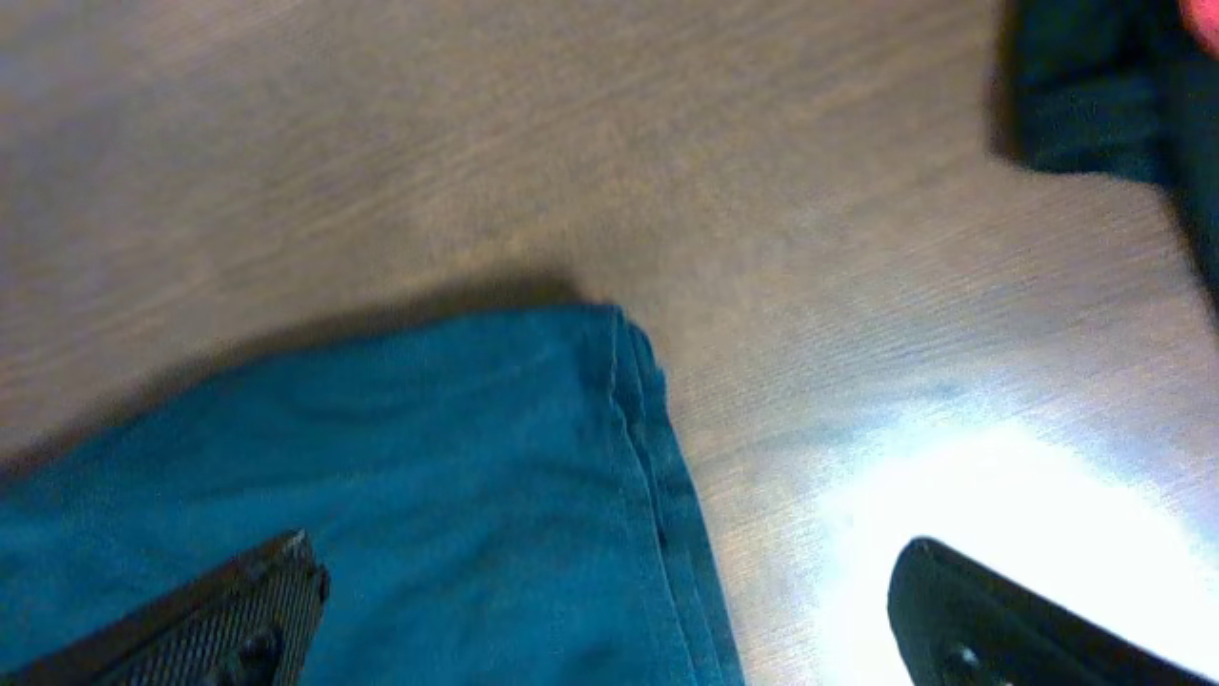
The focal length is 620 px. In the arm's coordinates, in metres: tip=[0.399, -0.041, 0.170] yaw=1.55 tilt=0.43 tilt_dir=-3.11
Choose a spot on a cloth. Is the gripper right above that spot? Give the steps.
Cloth: pixel (459, 444)
Spot straight below the gripper: (614, 423)
Gap right in the picture ≈ -0.068 m
Gap up in the picture ≈ -0.011 m
Picture right, in the arm's axes = (cos(yaw), sin(yaw)) = (cos(1.55), sin(1.55)) = (0.021, 1.000)
Picture up, in the arm's axes = (-sin(yaw), cos(yaw)) = (-1.000, 0.021)
Move = gap right * picture right + gap up * picture up = -0.068 * (0.021, 1.000) + (-0.011) * (-1.000, 0.021) = (0.010, -0.068) m
Goal = tip + move = (0.399, -0.041) + (0.010, -0.068) = (0.409, -0.109) m
Distance to move = sqrt(0.010^2 + (-0.068)^2) = 0.069 m
Lined up (within 0.02 m)? 0.069 >= 0.02, so no
